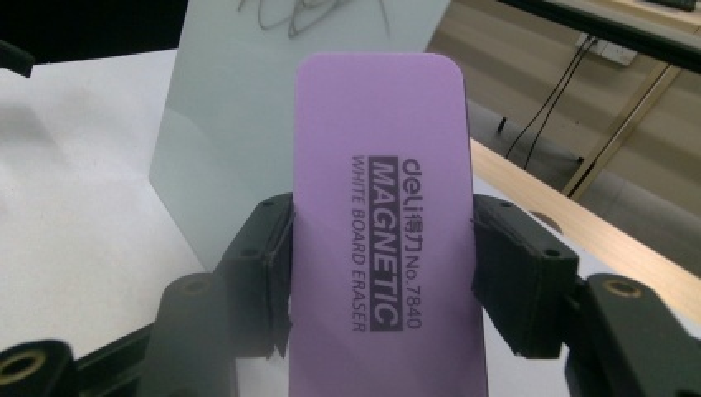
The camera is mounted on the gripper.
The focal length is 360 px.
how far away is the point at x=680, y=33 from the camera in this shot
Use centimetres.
Roughly 100.9 cm.

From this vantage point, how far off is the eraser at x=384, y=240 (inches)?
Estimated at 3.3 in.

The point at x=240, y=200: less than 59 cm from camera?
Yes.

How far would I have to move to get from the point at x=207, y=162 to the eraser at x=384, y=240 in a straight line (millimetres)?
Around 222 mm.

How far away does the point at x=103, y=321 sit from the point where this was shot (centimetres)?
24.1 cm.

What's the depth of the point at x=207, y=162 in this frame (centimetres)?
Estimated at 27.0 cm.

